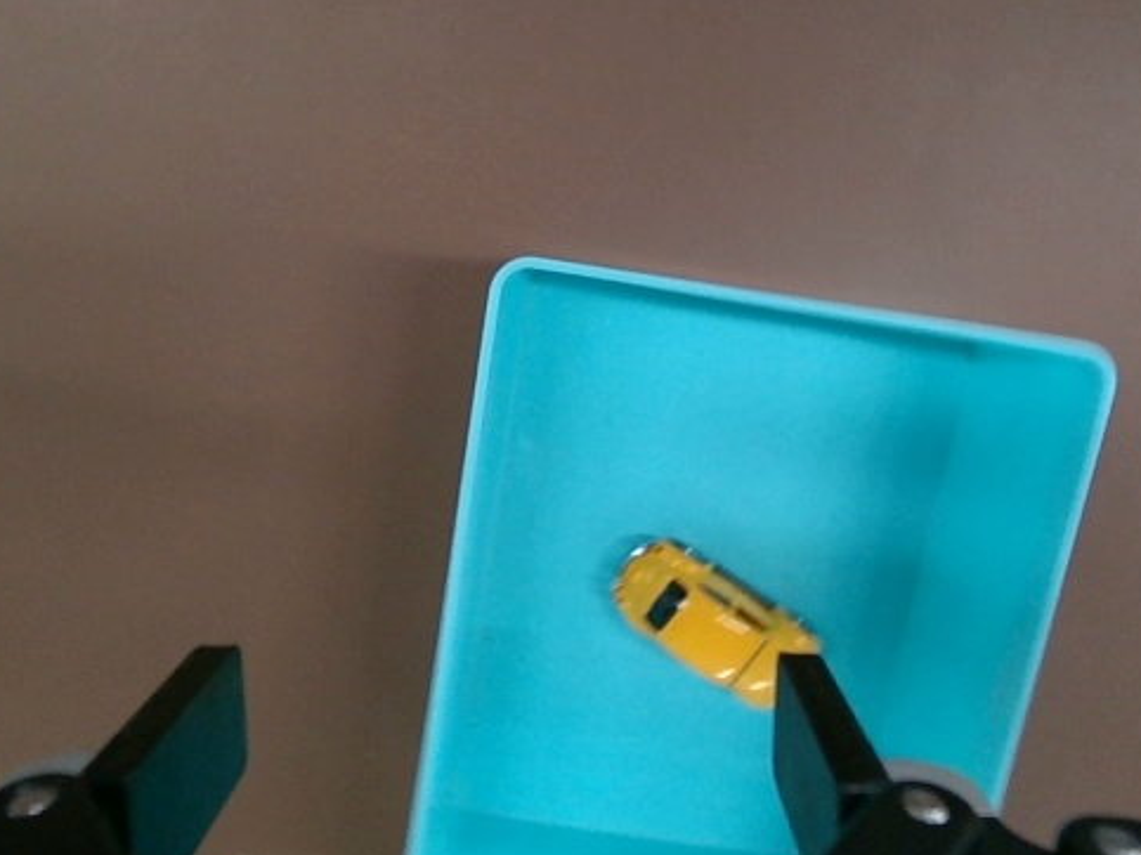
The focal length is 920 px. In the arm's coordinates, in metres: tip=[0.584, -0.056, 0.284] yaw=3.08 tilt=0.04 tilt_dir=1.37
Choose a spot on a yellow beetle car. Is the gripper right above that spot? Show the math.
Yellow beetle car: at (726, 631)
Spot straight below the gripper: (552, 376)
Offset right in the image ≈ 0.080 m
Offset up in the image ≈ -0.115 m
Image right, in the arm's axes = (cos(yaw), sin(yaw)) = (cos(3.08), sin(3.08)) = (-0.998, 0.062)
Image up, in the arm's axes = (-sin(yaw), cos(yaw)) = (-0.062, -0.998)
Move = offset right × image right + offset up × image up = 0.080 × (-0.998, 0.062) + (-0.115) × (-0.062, -0.998) = (-0.073, 0.120) m
Goal = tip + move = (0.584, -0.056) + (-0.073, 0.120) = (0.511, 0.064) m
Distance to move = √((-0.073)² + 0.120²) = 0.140 m
Lined up (within 0.02 m)? 0.140 ≥ 0.02, so no
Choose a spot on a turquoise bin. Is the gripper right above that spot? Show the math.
Turquoise bin: at (879, 466)
Spot straight below the gripper: (552, 376)
Offset right in the image ≈ 0.161 m
Offset up in the image ≈ -0.046 m
Image right, in the arm's axes = (cos(yaw), sin(yaw)) = (cos(3.08), sin(3.08)) = (-0.998, 0.062)
Image up, in the arm's axes = (-sin(yaw), cos(yaw)) = (-0.062, -0.998)
Move = offset right × image right + offset up × image up = 0.161 × (-0.998, 0.062) + (-0.046) × (-0.062, -0.998) = (-0.158, 0.056) m
Goal = tip + move = (0.584, -0.056) + (-0.158, 0.056) = (0.426, 0.000) m
Distance to move = √((-0.158)² + 0.056²) = 0.168 m
Lined up (within 0.02 m)? 0.168 ≥ 0.02, so no
